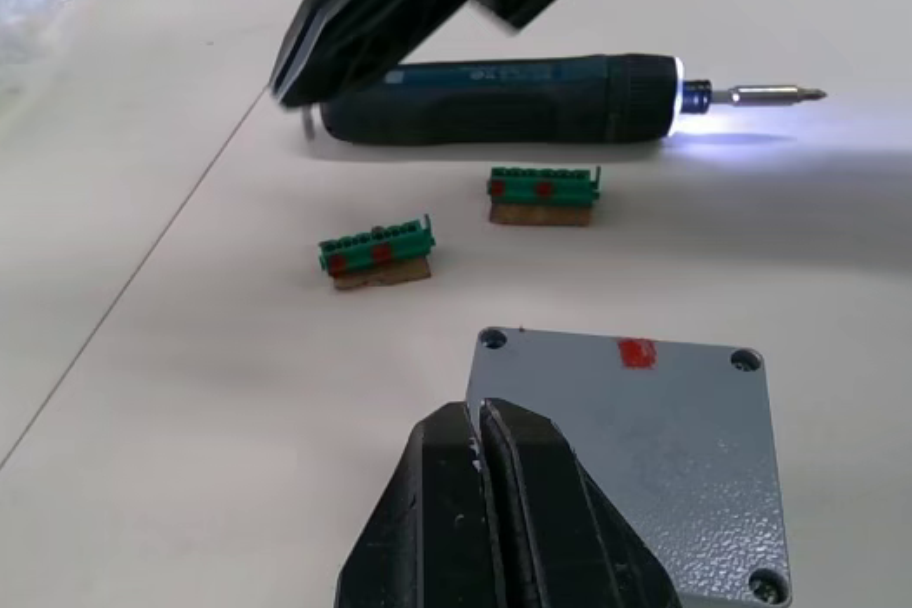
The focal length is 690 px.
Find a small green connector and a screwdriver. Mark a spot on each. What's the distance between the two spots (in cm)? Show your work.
Small green connector: at (379, 247), depth: about 29.0 cm
Screwdriver: at (600, 99), depth: about 31.5 cm
Offset across the image: about 12.4 cm
Depth offset = 31.5 - 29.0 = 2.5 cm
Straight-line distance = sqrt(offset across the image^2 + depth offset^2) = sqrt(12.4^2 + 2.5^2) = 12.6 cm
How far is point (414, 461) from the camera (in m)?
0.08
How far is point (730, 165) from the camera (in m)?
0.32
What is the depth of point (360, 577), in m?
0.06
